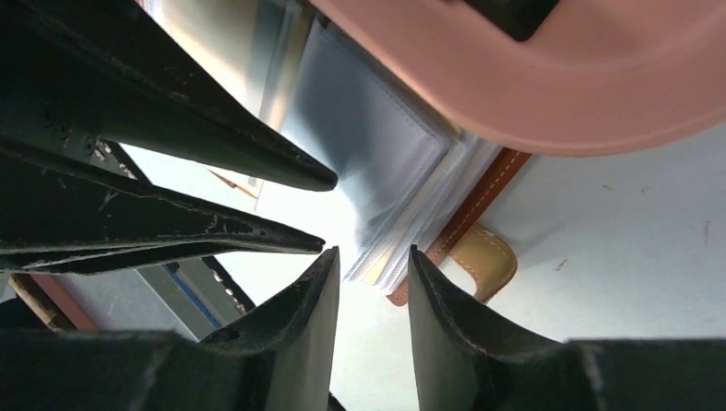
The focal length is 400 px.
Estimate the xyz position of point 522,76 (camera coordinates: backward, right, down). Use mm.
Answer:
(-95, 39, -31)

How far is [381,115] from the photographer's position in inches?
4.78

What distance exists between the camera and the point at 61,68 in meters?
0.083

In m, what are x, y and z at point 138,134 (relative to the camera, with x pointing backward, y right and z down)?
(-0.116, -0.064, -0.020)

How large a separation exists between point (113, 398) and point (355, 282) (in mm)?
141

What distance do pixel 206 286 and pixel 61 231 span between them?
0.813ft

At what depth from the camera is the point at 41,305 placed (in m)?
0.562

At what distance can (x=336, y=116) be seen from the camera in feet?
0.430

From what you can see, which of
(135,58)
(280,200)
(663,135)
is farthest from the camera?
(280,200)

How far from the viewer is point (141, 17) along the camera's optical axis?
87mm

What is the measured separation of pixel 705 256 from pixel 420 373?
87 mm

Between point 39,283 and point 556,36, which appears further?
point 39,283

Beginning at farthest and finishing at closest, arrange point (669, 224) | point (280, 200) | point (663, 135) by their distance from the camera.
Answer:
point (280, 200) → point (669, 224) → point (663, 135)

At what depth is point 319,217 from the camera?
0.527 ft

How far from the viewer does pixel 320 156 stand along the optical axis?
0.144 metres

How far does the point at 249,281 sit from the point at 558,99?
23.1 cm

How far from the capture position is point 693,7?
0.262 ft

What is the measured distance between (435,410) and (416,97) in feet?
0.267

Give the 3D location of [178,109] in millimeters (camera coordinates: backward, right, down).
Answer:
(-94, -43, -22)

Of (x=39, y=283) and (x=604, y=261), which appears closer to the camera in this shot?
(x=604, y=261)

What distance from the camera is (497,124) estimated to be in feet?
0.254

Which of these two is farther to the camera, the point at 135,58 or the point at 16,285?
the point at 16,285

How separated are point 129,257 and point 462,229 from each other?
110 mm
